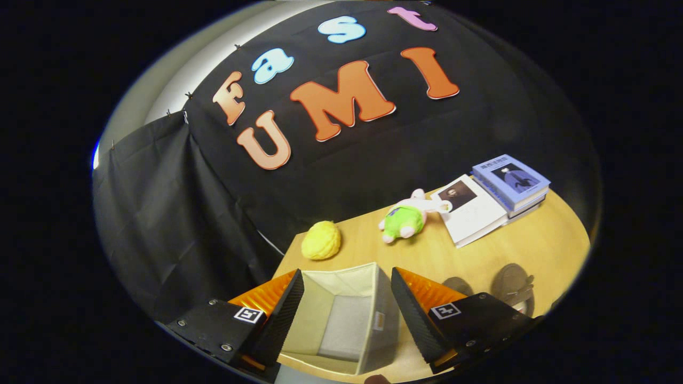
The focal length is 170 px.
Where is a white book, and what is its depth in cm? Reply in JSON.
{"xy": [477, 215], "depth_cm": 37.3}
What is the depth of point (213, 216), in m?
0.815
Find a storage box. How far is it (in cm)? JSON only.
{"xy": [359, 323], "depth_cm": 30.6}
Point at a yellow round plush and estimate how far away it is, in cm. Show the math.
Location: (321, 243)
Edges: (303, 240), (340, 240)
Span in the image = 340 - 303 = 37 px
Real span: about 13.3 cm
Distance = focal length * real span / span in the image = 170 * 13.3 / 37 = 61.1 cm
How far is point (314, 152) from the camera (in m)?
0.749
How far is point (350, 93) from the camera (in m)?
0.574
